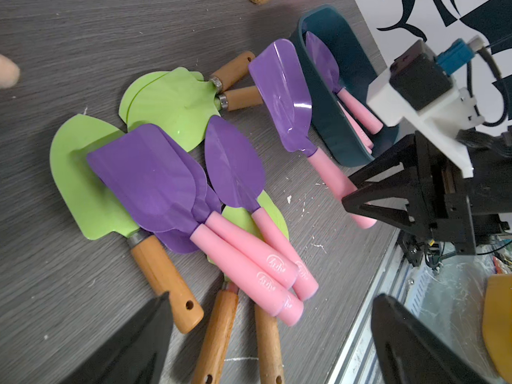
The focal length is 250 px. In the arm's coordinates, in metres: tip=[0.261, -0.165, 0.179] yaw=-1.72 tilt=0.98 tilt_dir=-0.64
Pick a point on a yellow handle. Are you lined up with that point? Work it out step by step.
Yellow handle: at (148, 253)
Spot straight below the gripper: (171, 290)
Offset right in the image ≈ -0.020 m
Offset up in the image ≈ 0.027 m
Image right, in the arm's axes = (cos(yaw), sin(yaw)) = (cos(-1.72), sin(-1.72)) = (-0.149, -0.989)
Image up, in the arm's axes = (-sin(yaw), cos(yaw)) = (0.989, -0.149)
Move = offset right * image right + offset up * image up = -0.020 * (-0.149, -0.989) + 0.027 * (0.989, -0.149) = (0.030, 0.016) m
Goal = tip + move = (0.261, -0.165) + (0.030, 0.016) = (0.291, -0.149) m
Distance to move = sqrt(0.030^2 + 0.016^2) = 0.034 m
Lined up (within 0.02 m)? 0.034 >= 0.02, so no
